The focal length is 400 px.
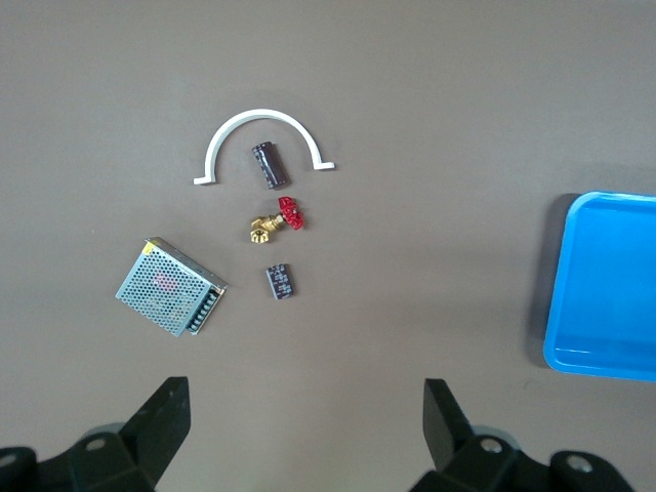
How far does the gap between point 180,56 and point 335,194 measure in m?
0.29

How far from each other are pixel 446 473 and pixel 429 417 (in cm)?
5.6

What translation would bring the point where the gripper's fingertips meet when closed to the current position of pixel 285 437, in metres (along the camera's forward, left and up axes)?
(0.472, 0.063, -0.239)

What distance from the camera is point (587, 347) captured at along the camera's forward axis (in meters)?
0.60

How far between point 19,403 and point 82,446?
0.72m

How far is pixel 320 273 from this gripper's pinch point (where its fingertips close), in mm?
435

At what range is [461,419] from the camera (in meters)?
0.12

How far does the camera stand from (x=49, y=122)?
579 mm

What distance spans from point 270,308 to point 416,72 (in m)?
0.40

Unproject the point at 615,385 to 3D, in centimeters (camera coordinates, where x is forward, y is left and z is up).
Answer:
(60.9, -44.0, -21.0)

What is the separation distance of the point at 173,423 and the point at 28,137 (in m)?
0.64

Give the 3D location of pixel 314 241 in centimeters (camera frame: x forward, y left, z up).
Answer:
(59.2, 2.5, 1.3)

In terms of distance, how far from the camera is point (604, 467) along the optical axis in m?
0.09

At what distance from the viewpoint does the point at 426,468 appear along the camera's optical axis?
0.64m

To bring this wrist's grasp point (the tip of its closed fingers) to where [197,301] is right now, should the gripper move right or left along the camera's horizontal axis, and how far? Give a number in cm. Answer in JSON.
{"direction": "left", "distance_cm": 18.3}

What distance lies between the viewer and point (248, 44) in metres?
0.56

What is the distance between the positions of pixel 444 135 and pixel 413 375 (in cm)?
36.3

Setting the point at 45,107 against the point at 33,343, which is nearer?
the point at 45,107

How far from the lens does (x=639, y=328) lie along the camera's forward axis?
59.3cm

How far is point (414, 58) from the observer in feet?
1.81

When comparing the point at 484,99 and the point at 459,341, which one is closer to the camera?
the point at 484,99

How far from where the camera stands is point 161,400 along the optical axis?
130 millimetres

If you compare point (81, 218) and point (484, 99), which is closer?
point (484, 99)

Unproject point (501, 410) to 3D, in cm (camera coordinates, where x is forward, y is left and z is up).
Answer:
(61.9, -26.8, -25.2)

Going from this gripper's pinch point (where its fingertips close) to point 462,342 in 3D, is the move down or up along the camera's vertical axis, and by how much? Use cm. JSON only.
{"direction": "down", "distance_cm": 7.9}
